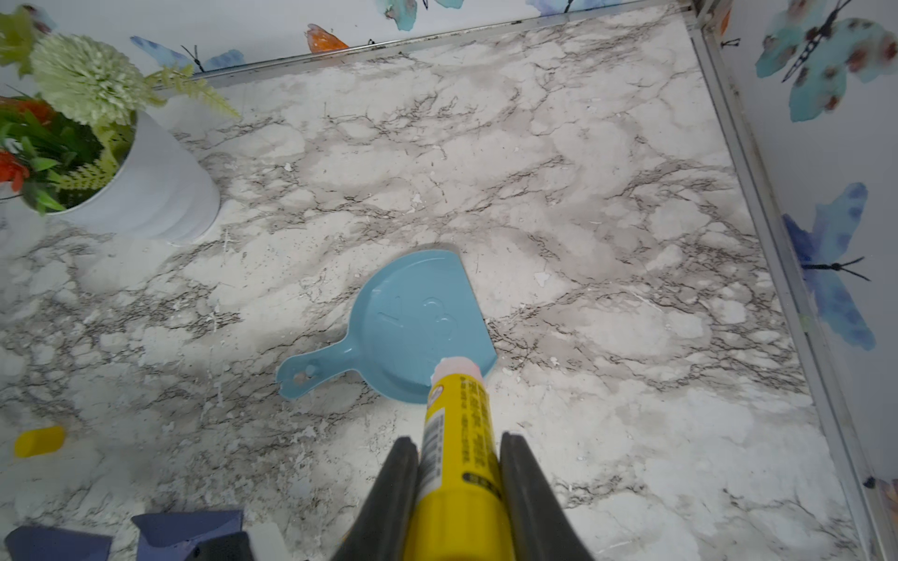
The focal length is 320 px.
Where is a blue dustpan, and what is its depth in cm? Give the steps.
Position in the image: (416, 320)
Opposite edges: (279, 391), (475, 301)
Span in pixels = √((475 − 279)² + (391 − 301)²) = 216 px
Actual span ≈ 20.8 cm
Depth = focal length × actual span / span in pixels = 320 × 20.8 / 216 = 30.8 cm
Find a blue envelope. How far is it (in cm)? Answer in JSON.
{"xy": [173, 532], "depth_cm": 30.6}
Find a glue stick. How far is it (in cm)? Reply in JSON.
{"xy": [459, 528], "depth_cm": 5.9}
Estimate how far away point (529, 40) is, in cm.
41.1
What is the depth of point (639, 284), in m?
0.315
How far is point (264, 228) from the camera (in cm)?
38.8
